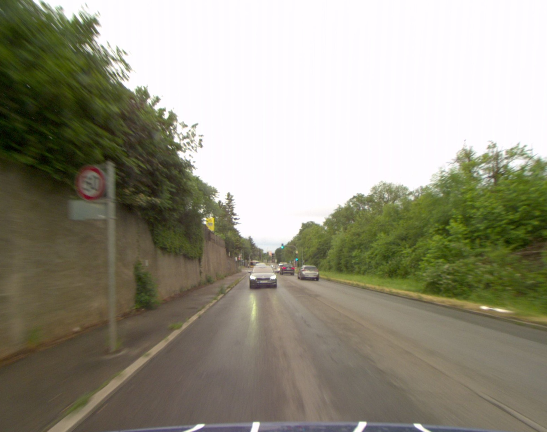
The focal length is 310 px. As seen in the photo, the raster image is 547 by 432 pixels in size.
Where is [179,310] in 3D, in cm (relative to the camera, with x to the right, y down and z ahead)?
(-331, 331, 1047)

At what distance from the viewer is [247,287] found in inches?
826

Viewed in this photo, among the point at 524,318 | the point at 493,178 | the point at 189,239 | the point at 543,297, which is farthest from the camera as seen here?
the point at 493,178

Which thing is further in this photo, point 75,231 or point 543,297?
point 543,297

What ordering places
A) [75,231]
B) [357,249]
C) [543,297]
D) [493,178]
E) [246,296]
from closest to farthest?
[75,231]
[543,297]
[246,296]
[493,178]
[357,249]

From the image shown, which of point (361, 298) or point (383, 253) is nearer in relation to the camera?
point (361, 298)

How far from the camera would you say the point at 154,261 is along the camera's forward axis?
12049 mm

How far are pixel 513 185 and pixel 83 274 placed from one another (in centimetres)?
1891

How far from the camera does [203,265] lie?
72.4 ft

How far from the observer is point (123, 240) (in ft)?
30.8

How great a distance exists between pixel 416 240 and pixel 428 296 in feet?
40.2

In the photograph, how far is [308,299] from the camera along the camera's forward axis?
43.3 feet

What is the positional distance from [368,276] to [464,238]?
39.9ft

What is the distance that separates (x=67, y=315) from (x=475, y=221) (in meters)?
19.5

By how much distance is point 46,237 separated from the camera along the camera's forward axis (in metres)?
5.90

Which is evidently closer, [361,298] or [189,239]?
[361,298]

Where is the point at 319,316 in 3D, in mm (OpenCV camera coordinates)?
(1344, 2983, 9007)

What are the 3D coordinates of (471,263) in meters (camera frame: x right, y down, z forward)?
(8.49, 2.14, 13.89)

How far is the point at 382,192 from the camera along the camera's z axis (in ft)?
166

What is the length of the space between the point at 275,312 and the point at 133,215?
569 centimetres

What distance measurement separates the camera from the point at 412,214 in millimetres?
25676

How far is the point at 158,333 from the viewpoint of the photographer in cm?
693

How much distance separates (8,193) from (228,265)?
34.4m
